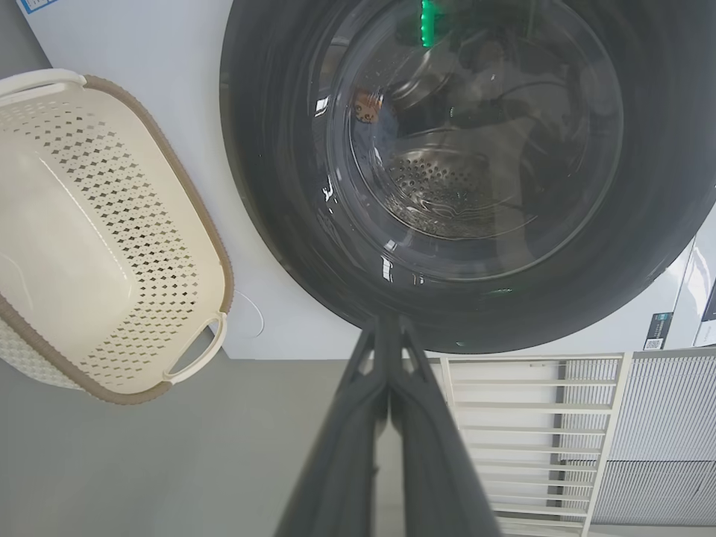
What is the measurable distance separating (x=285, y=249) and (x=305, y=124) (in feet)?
0.458

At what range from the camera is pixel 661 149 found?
0.939 feet

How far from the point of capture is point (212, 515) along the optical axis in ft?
1.987

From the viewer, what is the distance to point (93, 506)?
43.5 centimetres

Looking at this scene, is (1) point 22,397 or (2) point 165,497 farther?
(2) point 165,497

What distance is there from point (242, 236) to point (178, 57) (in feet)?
0.694

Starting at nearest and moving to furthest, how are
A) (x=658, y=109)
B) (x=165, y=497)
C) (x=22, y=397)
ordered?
(x=658, y=109)
(x=22, y=397)
(x=165, y=497)

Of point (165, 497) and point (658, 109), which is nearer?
point (658, 109)

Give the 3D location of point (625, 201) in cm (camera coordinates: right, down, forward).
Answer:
(26.0, -6.6, 32.4)

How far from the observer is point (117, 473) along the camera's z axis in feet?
1.539

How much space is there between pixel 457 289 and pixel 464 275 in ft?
0.060

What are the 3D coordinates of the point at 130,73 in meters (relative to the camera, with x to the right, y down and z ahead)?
(-0.239, -0.206, 0.397)

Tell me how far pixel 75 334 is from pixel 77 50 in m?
0.303

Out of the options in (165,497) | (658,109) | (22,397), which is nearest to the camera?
(658,109)

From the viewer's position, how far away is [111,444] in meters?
0.468

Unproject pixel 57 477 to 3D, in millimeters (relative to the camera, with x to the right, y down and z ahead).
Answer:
(-315, 220, 404)

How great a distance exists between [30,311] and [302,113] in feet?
1.134

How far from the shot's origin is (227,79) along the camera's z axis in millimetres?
325

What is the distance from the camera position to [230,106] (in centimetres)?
33.8

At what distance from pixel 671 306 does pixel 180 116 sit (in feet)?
1.943

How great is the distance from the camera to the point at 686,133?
26.8cm

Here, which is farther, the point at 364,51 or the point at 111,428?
the point at 111,428

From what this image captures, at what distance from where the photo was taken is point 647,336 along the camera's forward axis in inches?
15.99
